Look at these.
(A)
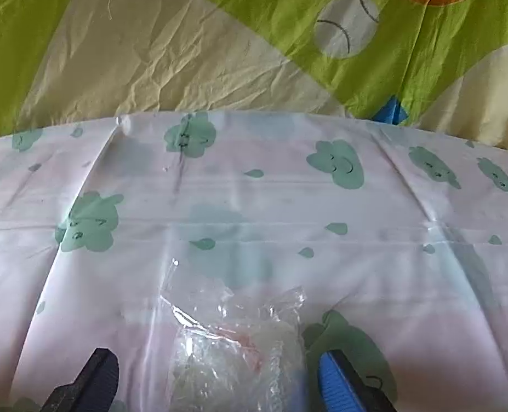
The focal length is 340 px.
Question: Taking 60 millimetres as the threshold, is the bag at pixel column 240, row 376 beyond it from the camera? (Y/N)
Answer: Y

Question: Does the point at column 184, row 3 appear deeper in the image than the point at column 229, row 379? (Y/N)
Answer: Y

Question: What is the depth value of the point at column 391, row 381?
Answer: Roughly 123 millimetres

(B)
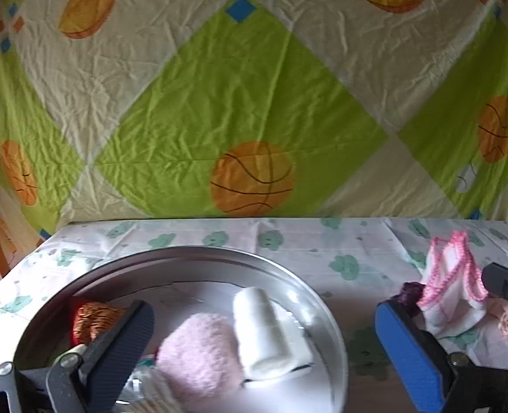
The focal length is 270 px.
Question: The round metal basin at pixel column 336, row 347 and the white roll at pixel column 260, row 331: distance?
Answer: Roughly 54 millimetres

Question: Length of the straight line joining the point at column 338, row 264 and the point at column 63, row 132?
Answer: Roughly 554 millimetres

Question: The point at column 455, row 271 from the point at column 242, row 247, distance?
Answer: Roughly 306 millimetres

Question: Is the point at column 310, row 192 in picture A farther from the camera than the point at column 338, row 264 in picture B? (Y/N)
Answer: N

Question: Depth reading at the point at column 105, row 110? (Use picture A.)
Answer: Roughly 312 millimetres

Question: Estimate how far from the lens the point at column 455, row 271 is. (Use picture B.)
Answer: Roughly 192 millimetres

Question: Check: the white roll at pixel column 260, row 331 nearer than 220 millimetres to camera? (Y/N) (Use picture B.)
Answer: Y

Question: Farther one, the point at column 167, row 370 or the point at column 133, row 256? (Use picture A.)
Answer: The point at column 133, row 256

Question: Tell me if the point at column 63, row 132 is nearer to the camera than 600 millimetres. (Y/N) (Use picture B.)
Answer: Y

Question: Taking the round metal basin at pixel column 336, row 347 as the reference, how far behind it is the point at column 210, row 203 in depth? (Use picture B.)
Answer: Roughly 324 millimetres

